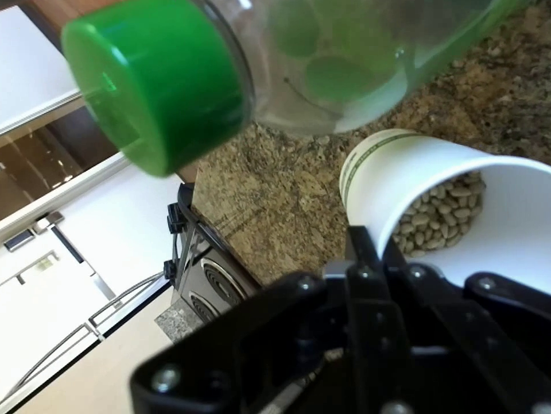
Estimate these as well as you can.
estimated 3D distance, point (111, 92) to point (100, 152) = 294.2 cm
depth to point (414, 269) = 12.7 cm
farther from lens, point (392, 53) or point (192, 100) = point (392, 53)
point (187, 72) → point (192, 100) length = 0.6 cm
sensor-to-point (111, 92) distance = 10.1 cm
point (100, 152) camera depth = 280.5 cm
